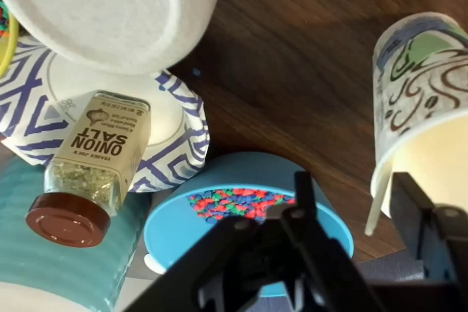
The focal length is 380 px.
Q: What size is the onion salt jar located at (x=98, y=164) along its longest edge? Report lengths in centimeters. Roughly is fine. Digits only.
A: 12
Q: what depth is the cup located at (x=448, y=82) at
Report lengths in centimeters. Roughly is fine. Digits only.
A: 17
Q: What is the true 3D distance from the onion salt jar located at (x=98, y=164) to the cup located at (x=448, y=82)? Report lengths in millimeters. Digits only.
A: 215
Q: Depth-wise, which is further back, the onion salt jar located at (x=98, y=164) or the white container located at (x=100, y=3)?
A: onion salt jar
